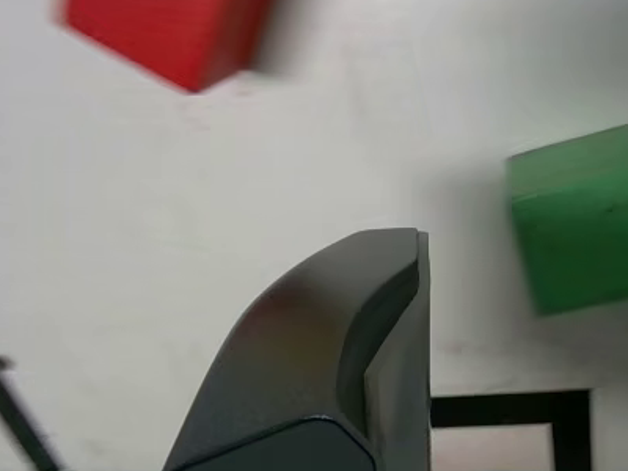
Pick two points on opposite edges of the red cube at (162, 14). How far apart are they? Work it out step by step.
Actual size ≈ 5.9 cm
Opposite edges: (57, 14), (273, 14)
Size in the image = 273 − 57 = 216 px
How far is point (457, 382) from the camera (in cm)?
24.9
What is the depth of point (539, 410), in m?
0.25
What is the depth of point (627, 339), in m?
0.23
